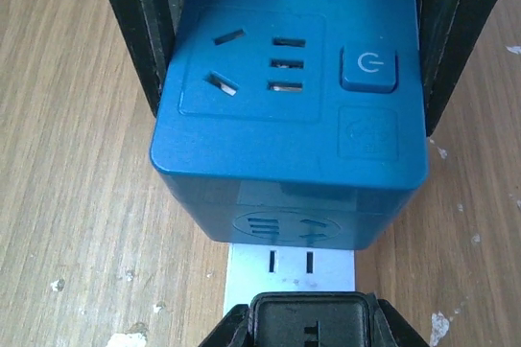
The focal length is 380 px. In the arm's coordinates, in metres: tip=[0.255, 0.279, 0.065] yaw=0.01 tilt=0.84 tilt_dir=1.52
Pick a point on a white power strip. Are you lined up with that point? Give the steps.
White power strip: pixel (259, 268)
Where the gripper would land if lowered straight down: (310, 323)
Error right in the picture ≈ -0.015 m
Error up in the picture ≈ 0.017 m
Picture right, in the arm's axes = (cos(yaw), sin(yaw)) = (cos(0.01), sin(0.01)) = (1.000, 0.010)
Picture up, in the arm's axes = (-sin(yaw), cos(yaw)) = (-0.010, 1.000)
Move = error right * picture right + error up * picture up = -0.015 * (1.000, 0.010) + 0.017 * (-0.010, 1.000) = (-0.015, 0.017) m
New position = tip + move = (0.255, 0.279) + (-0.015, 0.017) = (0.240, 0.296) m
Distance to move = sqrt((-0.015)^2 + 0.017^2) = 0.023 m
Lined up (within 0.02 m)? 0.023 >= 0.02, so no
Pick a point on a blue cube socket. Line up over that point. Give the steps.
Blue cube socket: pixel (289, 142)
Where the gripper would land if lowered straight down: (310, 323)
Error right in the picture ≈ -0.007 m
Error up in the picture ≈ 0.034 m
Picture right, in the arm's axes = (cos(yaw), sin(yaw)) = (cos(0.01), sin(0.01)) = (1.000, 0.010)
Picture up, in the arm's axes = (-sin(yaw), cos(yaw)) = (-0.010, 1.000)
Move = error right * picture right + error up * picture up = -0.007 * (1.000, 0.010) + 0.034 * (-0.010, 1.000) = (-0.007, 0.034) m
New position = tip + move = (0.255, 0.279) + (-0.007, 0.034) = (0.248, 0.313) m
Distance to move = sqrt((-0.007)^2 + 0.034^2) = 0.035 m
Lined up before the move (within 0.02 m)? 0.035 >= 0.02, so no
